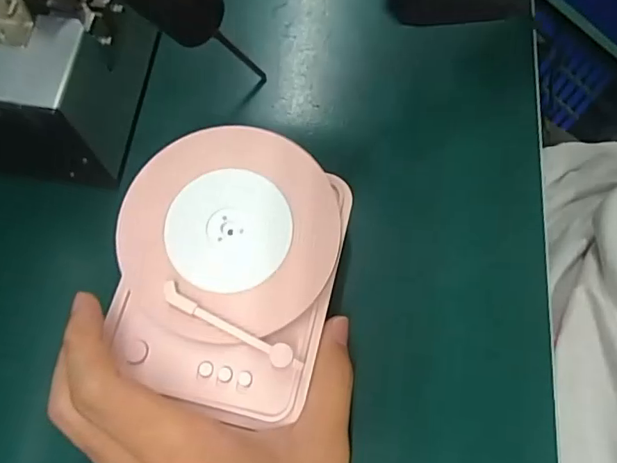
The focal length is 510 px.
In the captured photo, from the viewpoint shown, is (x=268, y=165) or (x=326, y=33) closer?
(x=268, y=165)

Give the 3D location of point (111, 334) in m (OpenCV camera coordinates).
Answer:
(-0.089, 0.046, 0.229)

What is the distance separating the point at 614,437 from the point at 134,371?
0.924 ft

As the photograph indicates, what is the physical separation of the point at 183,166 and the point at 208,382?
0.102m

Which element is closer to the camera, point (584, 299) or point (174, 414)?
point (174, 414)

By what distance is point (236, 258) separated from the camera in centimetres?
23.8

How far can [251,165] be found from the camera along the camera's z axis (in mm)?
248

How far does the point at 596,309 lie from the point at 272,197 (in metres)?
0.237

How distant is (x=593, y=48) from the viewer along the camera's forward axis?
76.3cm

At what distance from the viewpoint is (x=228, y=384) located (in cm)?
22.5

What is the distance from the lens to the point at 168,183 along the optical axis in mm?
245

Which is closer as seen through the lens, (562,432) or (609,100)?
(562,432)

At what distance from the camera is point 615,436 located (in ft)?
1.010

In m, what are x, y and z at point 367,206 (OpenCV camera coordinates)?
(0.040, -0.017, 0.344)

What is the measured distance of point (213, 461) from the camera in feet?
0.636

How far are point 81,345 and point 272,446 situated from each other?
8.6 cm

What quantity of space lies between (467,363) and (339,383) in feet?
0.399

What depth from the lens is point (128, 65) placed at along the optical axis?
0.272 metres

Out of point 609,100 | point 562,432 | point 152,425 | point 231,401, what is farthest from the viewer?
point 609,100

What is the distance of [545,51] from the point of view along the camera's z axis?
0.845 m

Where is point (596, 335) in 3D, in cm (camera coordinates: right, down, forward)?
(18.8, 6.8, 33.3)

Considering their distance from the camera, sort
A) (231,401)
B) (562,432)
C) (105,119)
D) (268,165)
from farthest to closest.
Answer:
(562,432) → (105,119) → (268,165) → (231,401)

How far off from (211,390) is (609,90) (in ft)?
2.602
